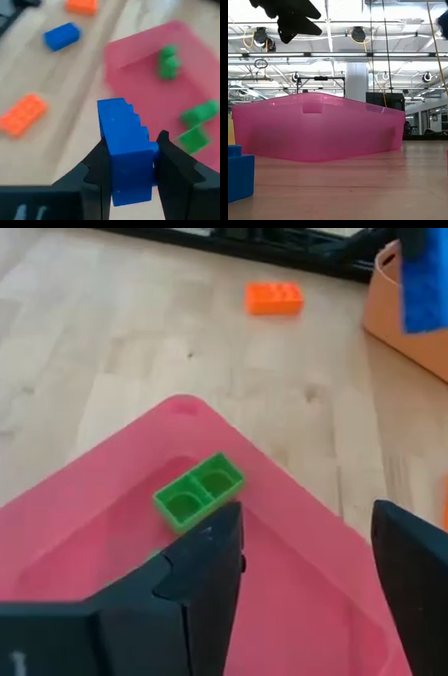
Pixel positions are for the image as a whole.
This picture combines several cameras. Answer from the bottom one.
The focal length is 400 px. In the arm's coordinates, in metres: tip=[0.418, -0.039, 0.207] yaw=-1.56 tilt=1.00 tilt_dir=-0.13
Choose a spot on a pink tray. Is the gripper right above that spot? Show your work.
Pink tray: at (118, 541)
Where the gripper would land: (223, 661)
Gap right in the image ≈ -0.084 m
Gap up in the image ≈ 0.079 m
Image right, in the arm's axes = (cos(yaw), sin(yaw)) = (cos(-1.56), sin(-1.56)) = (0.011, -1.000)
Image up, in the arm's axes = (-sin(yaw), cos(yaw)) = (1.000, 0.011)
Move = gap right × image right + gap up × image up = -0.084 × (0.011, -1.000) + 0.079 × (1.000, 0.011) = (0.078, 0.085) m
New position = tip + move = (0.418, -0.039) + (0.078, 0.085) = (0.496, 0.046) m
Distance to move = √(0.078² + 0.085²) = 0.115 m
Lined up (within 0.02 m)? 0.115 ≥ 0.02, so no
